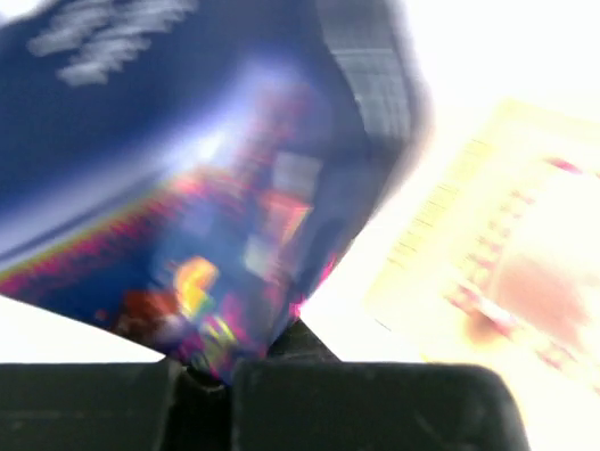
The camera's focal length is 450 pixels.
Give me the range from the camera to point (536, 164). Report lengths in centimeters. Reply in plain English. Around 34.4 centimetres.
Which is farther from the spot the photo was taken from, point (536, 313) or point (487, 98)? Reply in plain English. Point (487, 98).
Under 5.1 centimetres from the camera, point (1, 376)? Yes
